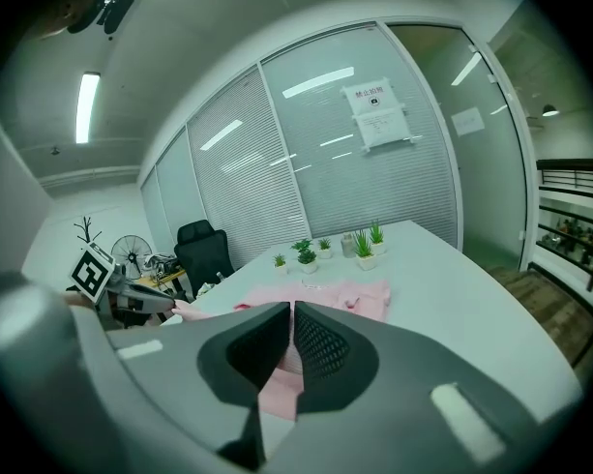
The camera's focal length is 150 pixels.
> What is the Euclidean distance between the spot at [426, 260] and the spot at [370, 111]? (in mm) Answer in a sentence.
It's about 946 mm.
> Tell which is farther away: the spot at [371, 103] or the spot at [278, 136]. Answer in a sentence.
That would be the spot at [278, 136].
> How far is the spot at [370, 111] from me, looking through this camera? (in mm) Tell me briefly.
About 703 mm from the camera.
